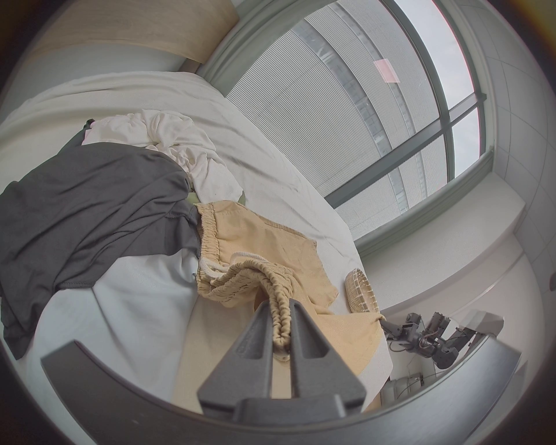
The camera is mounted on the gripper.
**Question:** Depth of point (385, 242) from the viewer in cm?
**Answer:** The camera sees point (385, 242) at a depth of 168.8 centimeters.

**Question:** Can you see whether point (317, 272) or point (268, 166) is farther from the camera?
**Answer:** Between point (317, 272) and point (268, 166), the one lying at greater depth is point (268, 166).

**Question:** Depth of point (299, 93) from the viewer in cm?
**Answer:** Along the camera's viewing axis, point (299, 93) is 89.0 centimeters out.

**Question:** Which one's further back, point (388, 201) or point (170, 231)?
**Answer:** Checking point (388, 201) against point (170, 231), the farther from the camera turns out to be point (388, 201).

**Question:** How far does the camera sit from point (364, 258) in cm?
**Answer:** The photo places point (364, 258) at a depth of 189.1 centimeters.

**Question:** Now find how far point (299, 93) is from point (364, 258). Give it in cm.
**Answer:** Straight-line distance, point (364, 258) to point (299, 93): 206.1 centimeters.

